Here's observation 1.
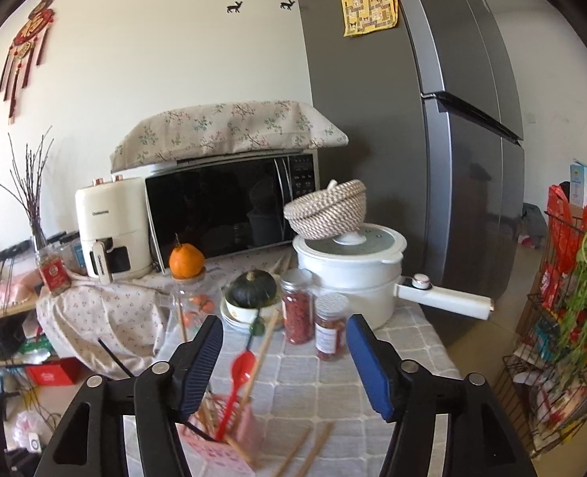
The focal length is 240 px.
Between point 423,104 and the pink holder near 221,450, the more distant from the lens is point 423,104.
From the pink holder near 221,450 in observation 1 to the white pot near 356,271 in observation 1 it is 0.34 metres.
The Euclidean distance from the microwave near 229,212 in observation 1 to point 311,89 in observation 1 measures 0.68 metres.
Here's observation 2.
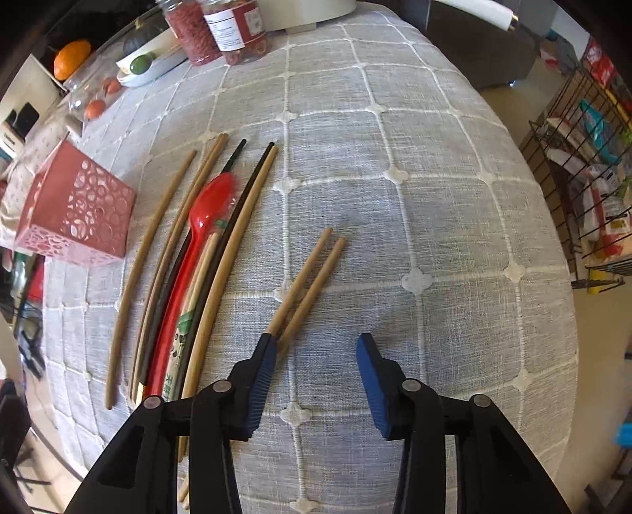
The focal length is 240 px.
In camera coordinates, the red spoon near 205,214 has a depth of 0.14 metres.
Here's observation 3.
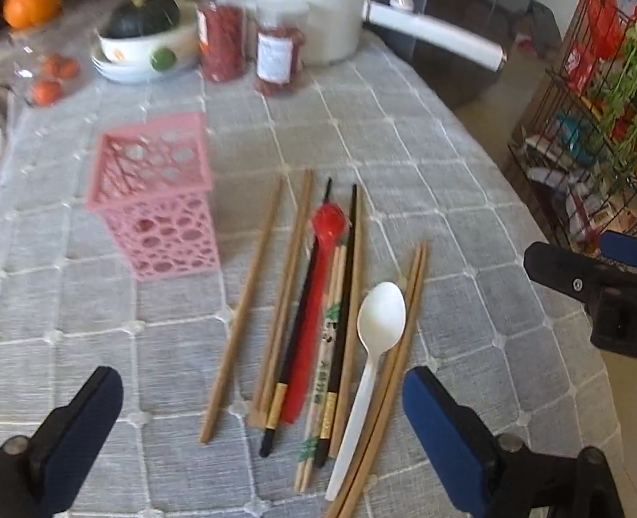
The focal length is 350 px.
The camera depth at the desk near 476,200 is 0.36 metres.
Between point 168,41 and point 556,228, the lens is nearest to point 168,41.
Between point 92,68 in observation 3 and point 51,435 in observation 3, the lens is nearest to point 51,435 in observation 3.
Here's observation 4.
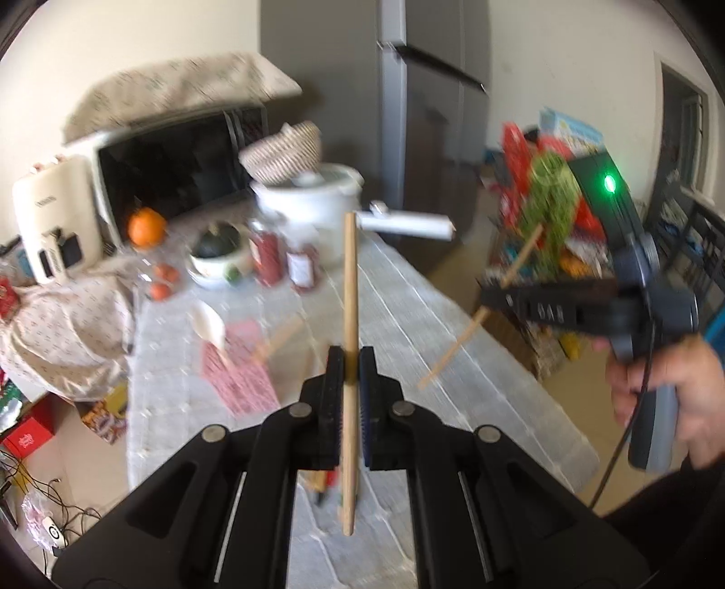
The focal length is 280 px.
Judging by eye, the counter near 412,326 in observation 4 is 0.46 metres from the camera.
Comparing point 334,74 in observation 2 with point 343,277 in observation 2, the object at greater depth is point 334,74 in observation 2.
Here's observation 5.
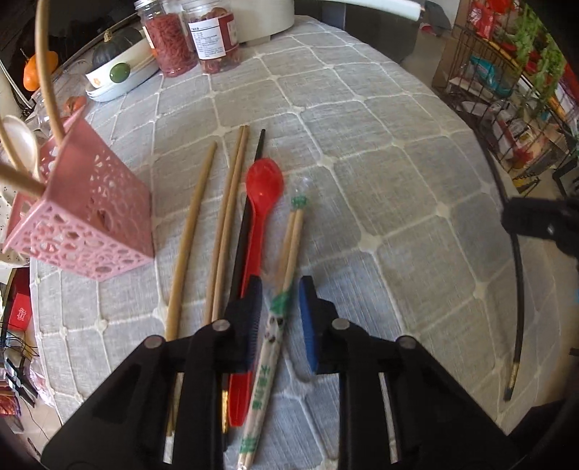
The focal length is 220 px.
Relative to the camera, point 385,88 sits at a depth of 0.20 metres.
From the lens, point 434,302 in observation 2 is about 0.12 metres away.
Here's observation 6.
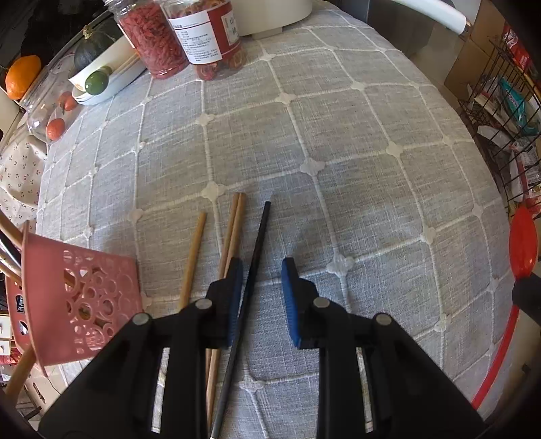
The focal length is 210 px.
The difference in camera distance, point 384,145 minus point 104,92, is -0.05 metres.
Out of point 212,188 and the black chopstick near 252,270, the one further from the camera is point 212,188.
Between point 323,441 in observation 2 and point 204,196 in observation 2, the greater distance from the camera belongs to point 204,196 in observation 2.
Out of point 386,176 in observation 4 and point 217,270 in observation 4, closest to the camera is point 217,270 in observation 4.
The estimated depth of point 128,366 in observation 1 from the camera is 0.54 metres.
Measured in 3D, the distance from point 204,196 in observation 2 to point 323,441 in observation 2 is 0.17 metres.
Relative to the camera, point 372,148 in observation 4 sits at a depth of 0.67 metres.
